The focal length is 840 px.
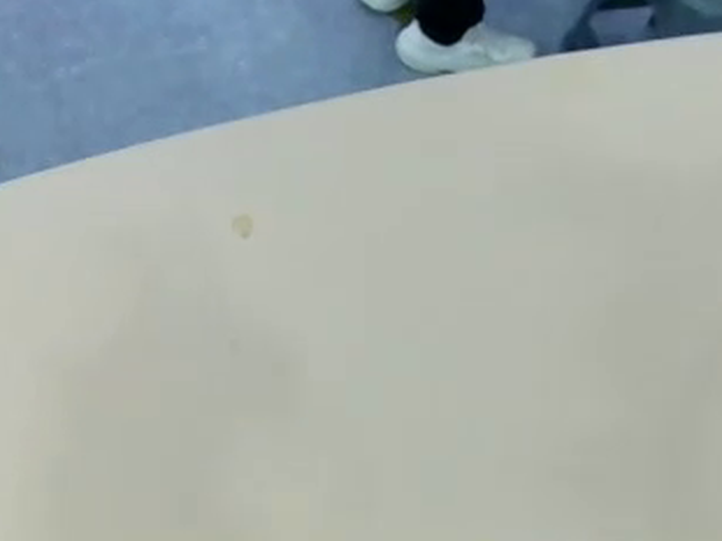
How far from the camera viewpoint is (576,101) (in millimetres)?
769

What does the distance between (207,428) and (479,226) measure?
278mm

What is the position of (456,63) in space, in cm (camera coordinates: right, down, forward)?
(21.0, -45.3, 180.2)

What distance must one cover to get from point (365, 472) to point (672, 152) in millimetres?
419

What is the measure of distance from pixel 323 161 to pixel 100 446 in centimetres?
30.1

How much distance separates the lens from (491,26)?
1.950 metres

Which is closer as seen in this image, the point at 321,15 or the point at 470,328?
the point at 470,328

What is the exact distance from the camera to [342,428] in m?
0.619

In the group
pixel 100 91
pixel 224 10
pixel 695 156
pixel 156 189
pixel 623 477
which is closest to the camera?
pixel 623 477

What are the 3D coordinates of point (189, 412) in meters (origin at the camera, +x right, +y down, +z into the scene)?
(-0.128, 0.105, 0.613)

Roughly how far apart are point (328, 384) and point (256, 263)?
11.5 centimetres

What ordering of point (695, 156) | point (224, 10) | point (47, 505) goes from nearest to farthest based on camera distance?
point (47, 505) → point (695, 156) → point (224, 10)

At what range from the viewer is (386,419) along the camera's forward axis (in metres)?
0.626

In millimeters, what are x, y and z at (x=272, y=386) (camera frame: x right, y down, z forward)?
(-66, 87, 628)

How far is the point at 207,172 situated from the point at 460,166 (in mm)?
217

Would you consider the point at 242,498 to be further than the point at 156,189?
No

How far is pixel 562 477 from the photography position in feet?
2.026

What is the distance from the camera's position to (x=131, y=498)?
1.910 ft

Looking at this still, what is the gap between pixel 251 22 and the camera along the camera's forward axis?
6.219 feet

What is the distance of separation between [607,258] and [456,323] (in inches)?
5.92

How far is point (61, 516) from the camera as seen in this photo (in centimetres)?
57.1

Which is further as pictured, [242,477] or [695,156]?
[695,156]

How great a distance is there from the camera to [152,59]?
183.1 centimetres
